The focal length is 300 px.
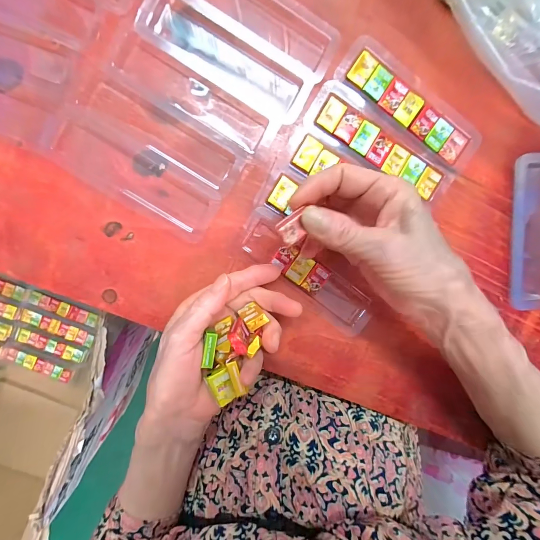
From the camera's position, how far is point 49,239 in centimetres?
23.8

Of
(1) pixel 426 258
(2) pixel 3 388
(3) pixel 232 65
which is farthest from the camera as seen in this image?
(2) pixel 3 388

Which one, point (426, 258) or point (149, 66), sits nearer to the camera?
point (426, 258)

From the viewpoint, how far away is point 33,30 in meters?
0.23

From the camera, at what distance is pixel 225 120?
0.823 ft

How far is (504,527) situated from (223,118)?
367 millimetres

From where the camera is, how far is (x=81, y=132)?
237 millimetres

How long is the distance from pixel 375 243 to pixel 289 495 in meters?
0.22

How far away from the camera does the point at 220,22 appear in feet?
0.80

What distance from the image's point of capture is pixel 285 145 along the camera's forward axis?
25.6 cm

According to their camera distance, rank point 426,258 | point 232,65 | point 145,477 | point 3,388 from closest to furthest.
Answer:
point 426,258 → point 145,477 → point 232,65 → point 3,388

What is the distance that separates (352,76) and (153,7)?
162 mm

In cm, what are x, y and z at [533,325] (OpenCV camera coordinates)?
(25.9, 5.5, 29.5)

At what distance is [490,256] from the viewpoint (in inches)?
11.18

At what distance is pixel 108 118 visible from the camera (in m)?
0.24

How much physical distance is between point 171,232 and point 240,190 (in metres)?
0.07

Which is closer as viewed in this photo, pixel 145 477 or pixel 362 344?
pixel 145 477

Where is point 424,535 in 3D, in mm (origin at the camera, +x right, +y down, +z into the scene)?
(126, 216, 236)

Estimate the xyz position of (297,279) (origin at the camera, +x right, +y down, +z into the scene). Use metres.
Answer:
(0.024, 0.008, 0.259)

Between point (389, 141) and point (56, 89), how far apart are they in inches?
10.60

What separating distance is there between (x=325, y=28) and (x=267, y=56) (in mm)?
51

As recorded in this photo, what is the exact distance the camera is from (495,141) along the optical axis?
28.0cm

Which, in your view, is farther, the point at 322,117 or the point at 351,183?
the point at 322,117
